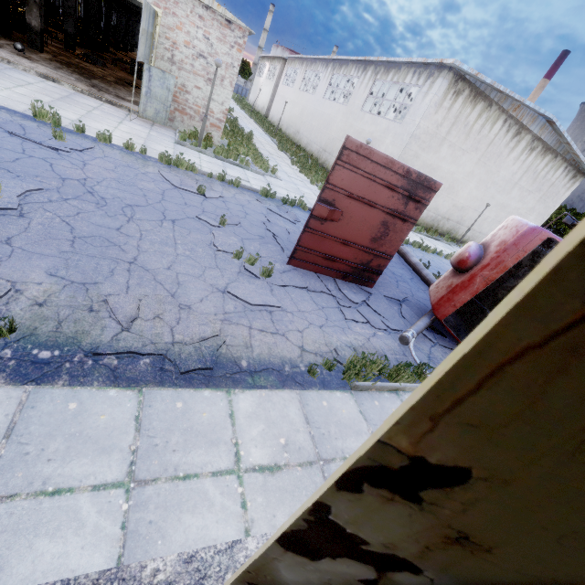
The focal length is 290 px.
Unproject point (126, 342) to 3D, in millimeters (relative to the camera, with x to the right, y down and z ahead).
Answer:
(-2080, 625, 3668)

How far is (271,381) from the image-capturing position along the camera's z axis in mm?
4148

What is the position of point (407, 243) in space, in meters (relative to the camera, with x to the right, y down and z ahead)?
(5.77, -2.46, 14.72)

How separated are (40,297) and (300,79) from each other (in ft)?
128

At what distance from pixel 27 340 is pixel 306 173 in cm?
1795

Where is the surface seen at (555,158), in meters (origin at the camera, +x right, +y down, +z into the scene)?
(18.45, -9.40, 20.53)

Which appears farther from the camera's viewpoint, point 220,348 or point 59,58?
point 59,58

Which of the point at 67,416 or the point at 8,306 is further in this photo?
the point at 8,306

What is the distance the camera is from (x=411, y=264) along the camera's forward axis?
11508 mm

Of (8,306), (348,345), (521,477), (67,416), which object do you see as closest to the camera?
(521,477)

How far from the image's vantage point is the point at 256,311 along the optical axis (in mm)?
5320

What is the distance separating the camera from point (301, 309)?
5.98 meters

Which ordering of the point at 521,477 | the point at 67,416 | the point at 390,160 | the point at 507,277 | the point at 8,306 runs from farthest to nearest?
the point at 507,277
the point at 390,160
the point at 8,306
the point at 67,416
the point at 521,477

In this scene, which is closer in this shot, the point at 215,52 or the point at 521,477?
the point at 521,477

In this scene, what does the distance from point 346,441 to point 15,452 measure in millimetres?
3401

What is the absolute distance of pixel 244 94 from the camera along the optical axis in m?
70.8

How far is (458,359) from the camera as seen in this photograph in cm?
37

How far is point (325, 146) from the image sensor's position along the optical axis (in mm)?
25531

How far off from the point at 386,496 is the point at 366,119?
24517mm

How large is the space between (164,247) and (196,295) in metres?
1.51

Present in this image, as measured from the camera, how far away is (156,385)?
3.41 meters

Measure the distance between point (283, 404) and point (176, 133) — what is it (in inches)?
535

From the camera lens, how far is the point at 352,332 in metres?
6.09
